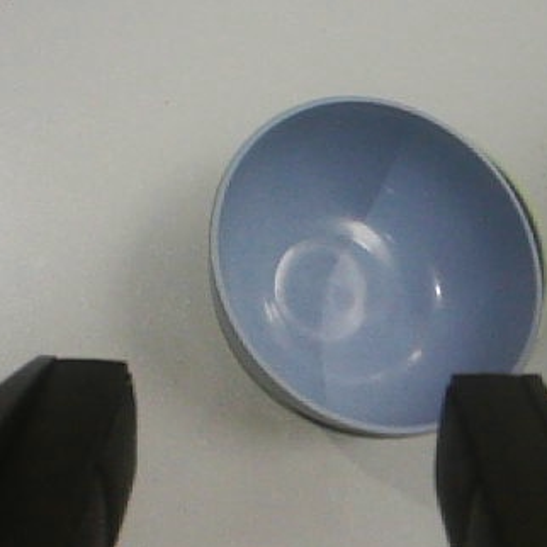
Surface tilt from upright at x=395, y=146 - 25 degrees
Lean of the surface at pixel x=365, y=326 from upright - 74 degrees
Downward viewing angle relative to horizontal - 76 degrees
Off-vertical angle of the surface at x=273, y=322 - 47 degrees
